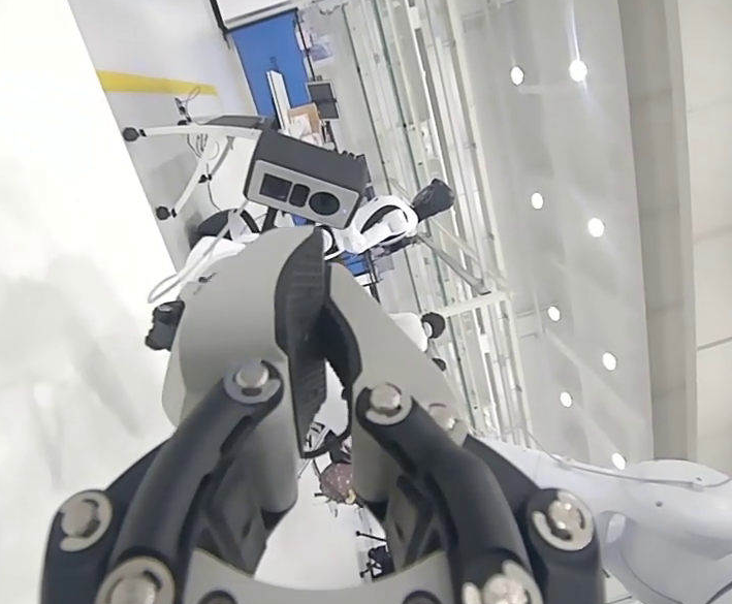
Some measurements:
the spot at pixel (500, 558) camera depth: 0.2 ft
3D dist the spot at pixel (555, 414) to the spot at pixel (615, 320): 5.5 ft
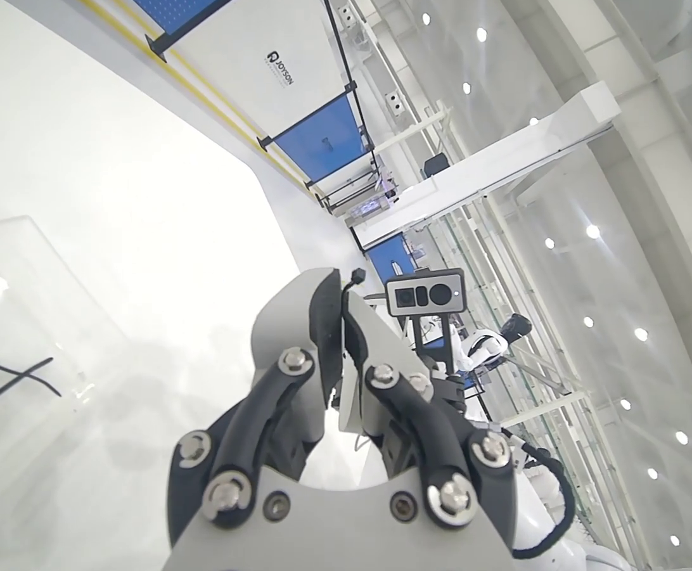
the spot at pixel (382, 26) camera depth: 17.9 ft
3D dist the spot at pixel (142, 312) to the spot at pixel (382, 26): 23.4 ft
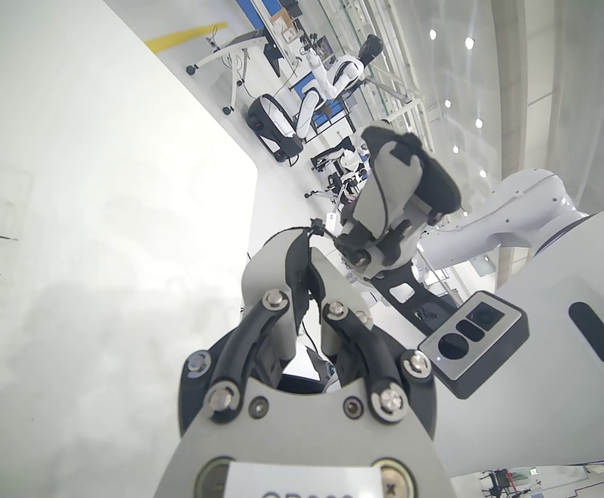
the spot at pixel (421, 93) camera depth: 15.8 ft
3D dist the spot at pixel (208, 34) to the spot at pixel (421, 93): 14.5 ft
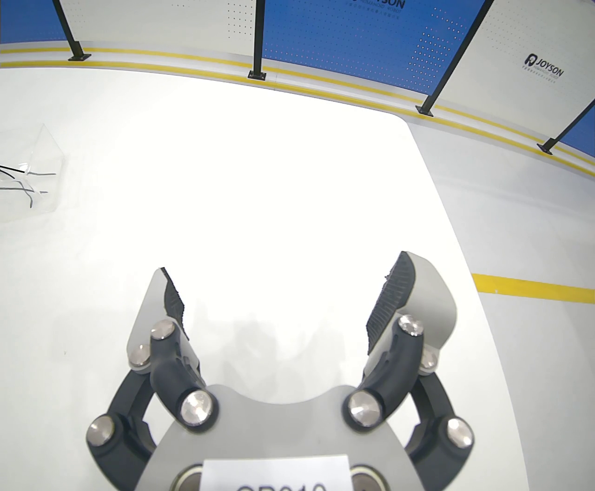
the spot at pixel (460, 222) camera depth: 4.4 ft
3D dist the spot at pixel (475, 432) to the spot at pixel (505, 55): 8.7 ft
